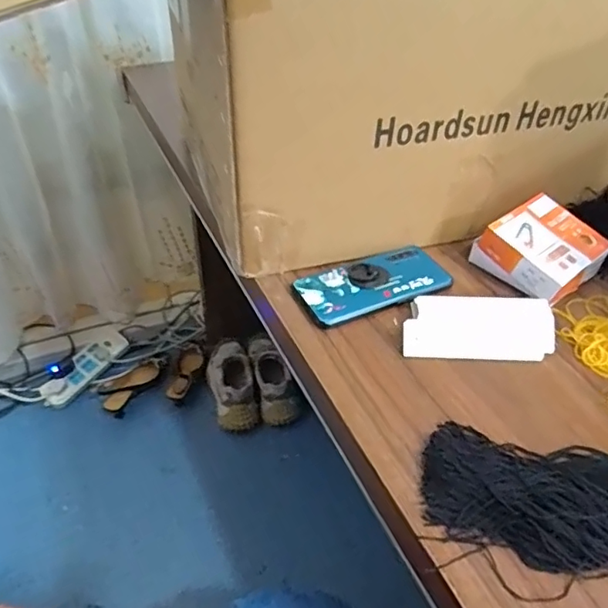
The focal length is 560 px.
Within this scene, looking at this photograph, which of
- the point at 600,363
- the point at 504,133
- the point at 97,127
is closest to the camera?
the point at 600,363

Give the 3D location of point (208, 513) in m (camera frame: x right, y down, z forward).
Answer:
(-0.205, 0.451, 1.197)

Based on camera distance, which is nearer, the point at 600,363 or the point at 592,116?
the point at 600,363

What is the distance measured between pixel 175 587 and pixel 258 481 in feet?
0.873

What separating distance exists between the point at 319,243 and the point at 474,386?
21.6cm

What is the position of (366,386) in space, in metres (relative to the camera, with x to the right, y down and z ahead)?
(0.055, 0.073, 0.489)

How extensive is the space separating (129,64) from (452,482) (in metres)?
1.011

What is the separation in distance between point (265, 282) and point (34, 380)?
1.045 m

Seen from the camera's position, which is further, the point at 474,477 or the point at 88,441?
the point at 88,441

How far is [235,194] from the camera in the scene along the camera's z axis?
524 millimetres

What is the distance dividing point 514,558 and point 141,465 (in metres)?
1.056

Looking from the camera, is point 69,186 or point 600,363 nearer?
point 600,363

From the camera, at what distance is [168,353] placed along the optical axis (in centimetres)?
148.7

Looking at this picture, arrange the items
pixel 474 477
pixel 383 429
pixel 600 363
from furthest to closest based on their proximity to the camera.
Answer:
pixel 600 363, pixel 383 429, pixel 474 477

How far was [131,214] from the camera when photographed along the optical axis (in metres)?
1.362

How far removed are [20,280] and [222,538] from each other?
730 mm

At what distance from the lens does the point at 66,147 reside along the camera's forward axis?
1175 mm

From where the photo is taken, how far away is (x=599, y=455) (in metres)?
0.428

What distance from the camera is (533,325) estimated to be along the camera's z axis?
52.2cm

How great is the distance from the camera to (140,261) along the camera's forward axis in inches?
58.03

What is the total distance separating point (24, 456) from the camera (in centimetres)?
127.9

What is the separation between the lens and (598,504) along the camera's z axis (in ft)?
1.227

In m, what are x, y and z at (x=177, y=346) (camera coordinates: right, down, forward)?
(-0.344, 0.117, 1.515)
